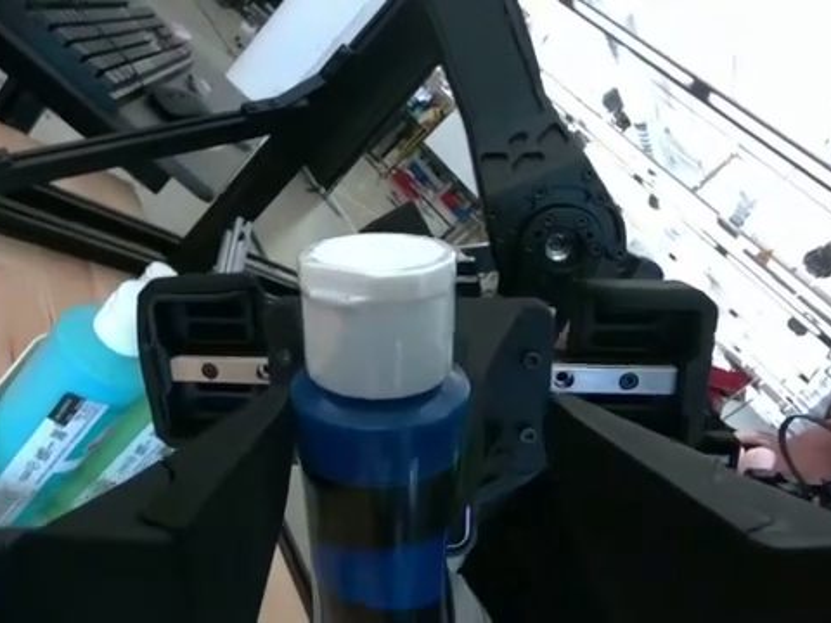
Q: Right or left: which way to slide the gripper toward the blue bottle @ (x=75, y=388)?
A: left
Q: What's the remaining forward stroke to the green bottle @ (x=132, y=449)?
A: 15.3 cm
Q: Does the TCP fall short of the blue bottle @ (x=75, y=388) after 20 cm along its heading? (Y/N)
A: N
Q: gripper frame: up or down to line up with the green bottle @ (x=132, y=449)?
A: down
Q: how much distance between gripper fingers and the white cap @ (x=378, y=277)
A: 3.4 cm
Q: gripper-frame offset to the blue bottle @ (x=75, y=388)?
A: left 13.9 cm, down 5.7 cm, forward 12.0 cm
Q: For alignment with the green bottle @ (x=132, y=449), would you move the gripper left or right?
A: left
